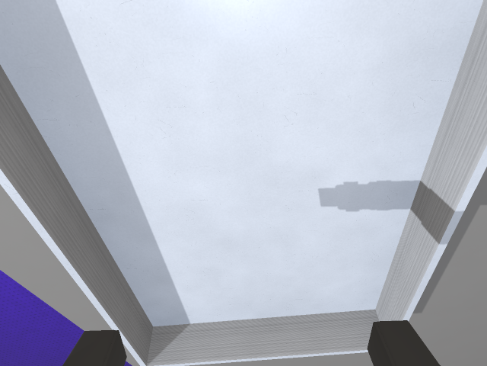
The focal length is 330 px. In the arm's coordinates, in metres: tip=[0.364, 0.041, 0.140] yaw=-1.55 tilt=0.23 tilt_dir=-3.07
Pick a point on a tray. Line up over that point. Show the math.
Tray: at (244, 162)
Where the gripper would land: (239, 170)
Error right in the picture ≈ 0.002 m
Error up in the picture ≈ 0.005 m
Picture right, in the arm's axes = (cos(yaw), sin(yaw)) = (cos(-1.55), sin(-1.55)) = (0.021, -1.000)
Picture up, in the arm's axes = (-sin(yaw), cos(yaw)) = (1.000, 0.021)
Move = error right × picture right + error up × picture up = 0.002 × (0.021, -1.000) + 0.005 × (1.000, 0.021) = (0.005, -0.002) m
Goal = tip + move = (0.364, 0.041) + (0.005, -0.002) = (0.369, 0.039) m
Length of the move = √(0.005² + (-0.002)²) = 0.005 m
Already lined up (within 0.02 m)? 0.005 < 0.02, so yes
